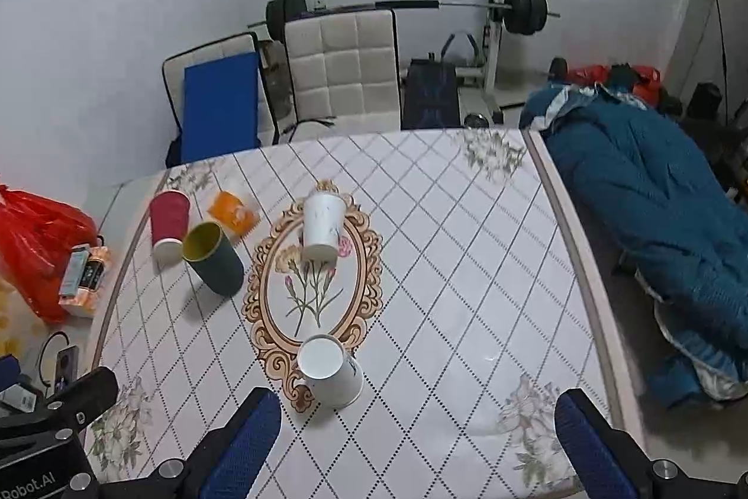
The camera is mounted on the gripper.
Which way the red cup at (x=170, y=205) moves to reach the white paper cup at (x=331, y=373), left or right in the image: right.
the on-screen vertical direction for getting the white paper cup at (x=331, y=373) to the red cup at (x=170, y=205) is up
